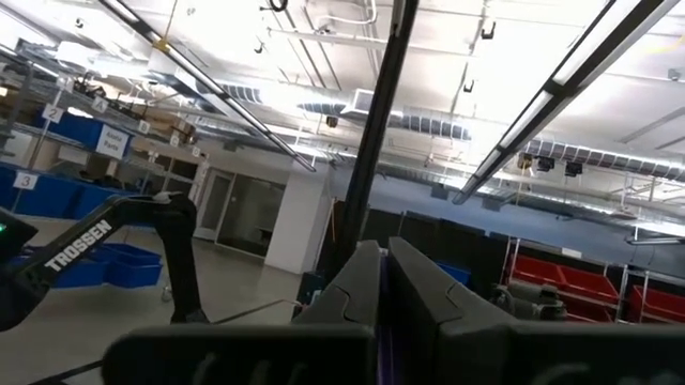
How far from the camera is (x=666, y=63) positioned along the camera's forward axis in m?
2.531

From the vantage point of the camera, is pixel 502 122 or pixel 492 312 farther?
pixel 502 122

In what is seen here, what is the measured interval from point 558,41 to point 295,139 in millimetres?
3827

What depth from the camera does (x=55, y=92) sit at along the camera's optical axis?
2372mm

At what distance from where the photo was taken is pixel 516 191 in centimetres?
481.5

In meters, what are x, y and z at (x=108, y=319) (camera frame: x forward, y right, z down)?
(2.916, -1.998, 1.065)

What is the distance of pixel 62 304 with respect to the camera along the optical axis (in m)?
2.937

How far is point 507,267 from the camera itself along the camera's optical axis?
4.090 meters

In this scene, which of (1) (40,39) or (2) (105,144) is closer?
(2) (105,144)

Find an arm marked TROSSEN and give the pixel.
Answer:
(84, 242)

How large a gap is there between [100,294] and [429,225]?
3.809 meters

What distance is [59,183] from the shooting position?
249.6 centimetres

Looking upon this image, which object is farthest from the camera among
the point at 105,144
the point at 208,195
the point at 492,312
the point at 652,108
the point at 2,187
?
the point at 208,195

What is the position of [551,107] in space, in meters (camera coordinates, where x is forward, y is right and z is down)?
(2.073, 1.256, -0.523)

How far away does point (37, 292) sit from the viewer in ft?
1.579

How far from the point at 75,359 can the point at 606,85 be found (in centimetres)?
446.7

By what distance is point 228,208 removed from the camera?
19.509 ft

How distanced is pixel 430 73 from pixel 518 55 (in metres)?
0.786
